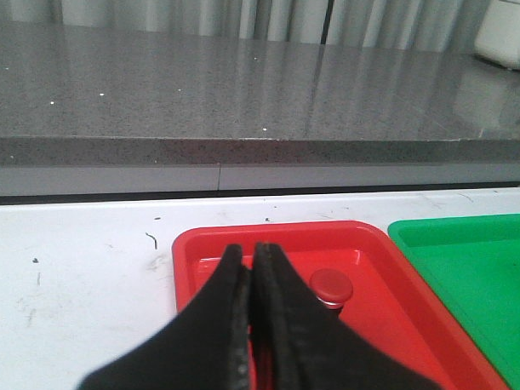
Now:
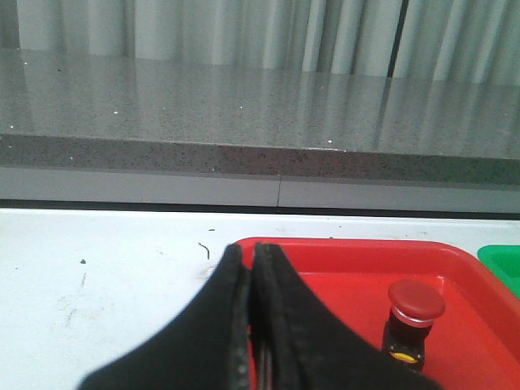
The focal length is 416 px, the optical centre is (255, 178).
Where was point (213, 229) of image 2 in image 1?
[158, 217]
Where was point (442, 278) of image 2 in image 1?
[358, 252]
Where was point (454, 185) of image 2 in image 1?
[373, 164]
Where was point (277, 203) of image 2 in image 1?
[217, 187]
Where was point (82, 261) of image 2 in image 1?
[35, 260]
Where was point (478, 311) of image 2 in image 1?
[385, 280]
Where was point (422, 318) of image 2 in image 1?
[336, 302]
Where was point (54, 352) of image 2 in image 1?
[21, 352]
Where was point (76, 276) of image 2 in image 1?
[31, 276]
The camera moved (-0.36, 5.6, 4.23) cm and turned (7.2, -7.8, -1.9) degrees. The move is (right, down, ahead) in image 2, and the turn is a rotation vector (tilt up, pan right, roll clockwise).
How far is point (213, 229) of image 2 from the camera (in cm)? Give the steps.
Match in image 1: (158, 217)
Lens distortion: small
Corrected for the turn = (158, 217) rotated by (-7.2, 7.8, 1.9) degrees = (213, 267)
Parallax in y = 267 − 229 = 38 px
Pixels from centre = 267 − 178 = 89 px
Depth = (focal length × move down − pixels from centre × move ahead) / parallax = (416 × 5.6 − 89 × 4.23) / 38 = (2329.6 − 376.47) / 38 = 1953.13 / 38 = 51.4 cm
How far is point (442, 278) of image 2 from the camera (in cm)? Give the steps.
Match in image 1: (358, 252)
Lens distortion: small
Corrected for the turn = (358, 252) rotated by (-7.2, 7.8, 1.9) degrees = (422, 317)
Parallax in y = 317 − 278 = 39 px
Pixels from centre = 317 − 178 = 139 px
Depth = (focal length × move down − pixels from centre × move ahead) / parallax = (416 × 5.6 − 139 × 4.23) / 39 = (2329.6 − 587.97) / 39 = 1741.63 / 39 = 44.7 cm
